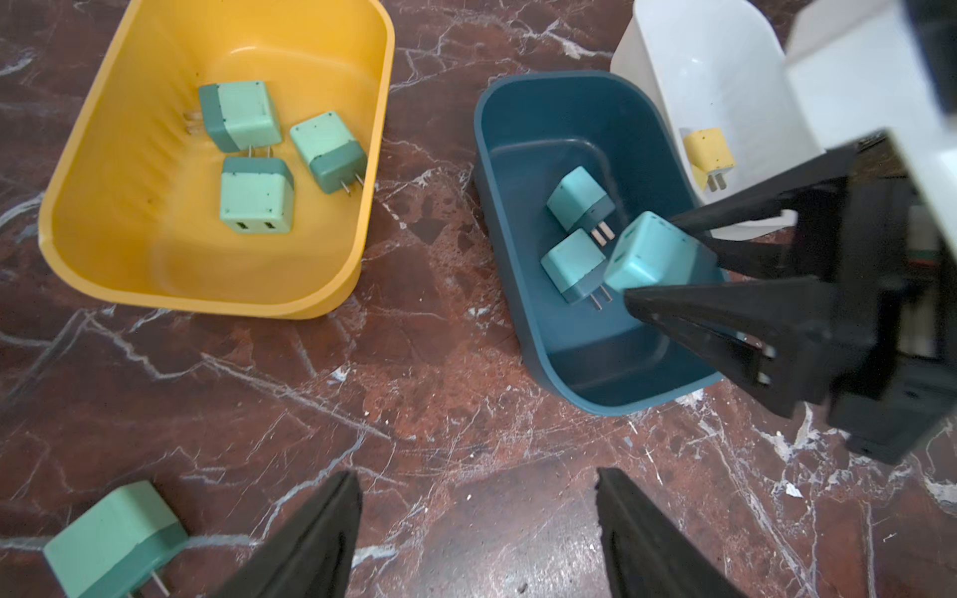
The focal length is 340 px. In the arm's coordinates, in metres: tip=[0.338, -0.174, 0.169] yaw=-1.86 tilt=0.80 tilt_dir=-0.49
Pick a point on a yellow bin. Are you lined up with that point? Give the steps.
Yellow bin: at (137, 243)
Going straight down, the gripper lands at: (433, 441)
Error right in the image: about -0.202 m
Error up in the image: about 0.120 m
Image right, in the arm's axes = (cos(yaw), sin(yaw)) = (cos(-1.86), sin(-1.86)) = (-0.285, -0.958)
Image up, in the arm's axes = (-sin(yaw), cos(yaw)) = (0.958, -0.285)
Move = error right * image right + error up * image up = -0.202 * (-0.285, -0.958) + 0.120 * (0.958, -0.285) = (0.173, 0.159) m
Goal = tip + move = (0.338, -0.174) + (0.173, 0.159) = (0.511, -0.015) m
Distance to move = sqrt(0.173^2 + 0.159^2) = 0.235 m
Lined up (within 0.02 m)? 0.235 >= 0.02, so no
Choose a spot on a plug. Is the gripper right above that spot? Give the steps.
Plug: at (579, 202)
Going straight down, the gripper lands at: (433, 441)
Error right in the image: about 0.110 m
Error up in the image: about 0.170 m
Image right, in the arm's axes = (cos(yaw), sin(yaw)) = (cos(-1.86), sin(-1.86)) = (-0.285, -0.958)
Image up, in the arm's axes = (-sin(yaw), cos(yaw)) = (0.958, -0.285)
Move = error right * image right + error up * image up = 0.110 * (-0.285, -0.958) + 0.170 * (0.958, -0.285) = (0.132, -0.154) m
Goal = tip + move = (0.338, -0.174) + (0.132, -0.154) = (0.470, -0.328) m
Distance to move = sqrt(0.132^2 + (-0.154)^2) = 0.203 m
Lined up (within 0.02 m)? 0.203 >= 0.02, so no
